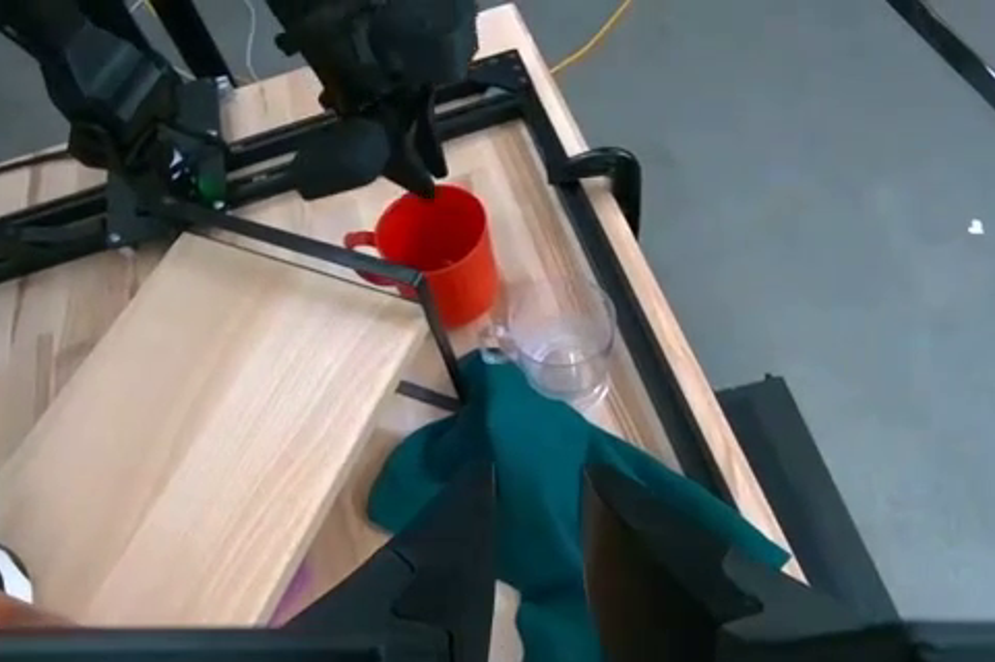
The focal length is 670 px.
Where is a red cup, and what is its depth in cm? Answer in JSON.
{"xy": [433, 234], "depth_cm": 55.3}
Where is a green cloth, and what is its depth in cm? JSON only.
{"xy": [520, 431], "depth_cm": 47.8}
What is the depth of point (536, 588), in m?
0.438
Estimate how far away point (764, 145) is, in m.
1.758
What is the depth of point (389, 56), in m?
0.429
